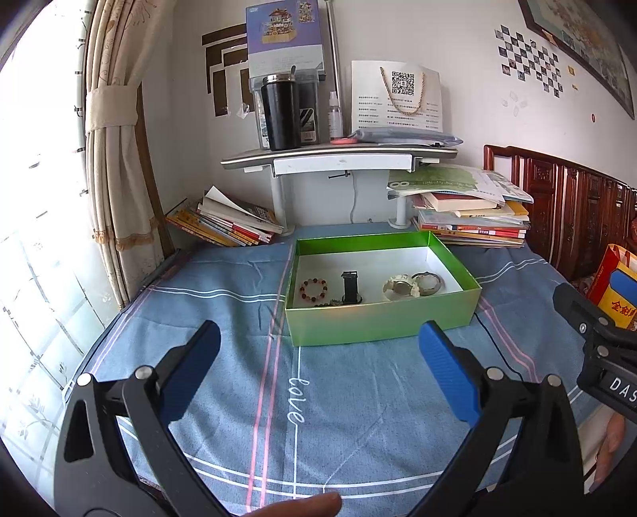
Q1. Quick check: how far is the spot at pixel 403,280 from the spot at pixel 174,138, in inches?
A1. ~29.3 in

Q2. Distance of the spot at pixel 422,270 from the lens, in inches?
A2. It's 18.5 in away.

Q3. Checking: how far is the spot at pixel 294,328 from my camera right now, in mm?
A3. About 313 mm from the camera.

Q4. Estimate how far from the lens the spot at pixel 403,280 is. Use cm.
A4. Approximately 38.9 cm.

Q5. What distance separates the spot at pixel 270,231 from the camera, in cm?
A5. Estimated at 62.7 cm.

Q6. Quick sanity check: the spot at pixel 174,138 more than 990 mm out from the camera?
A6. No.

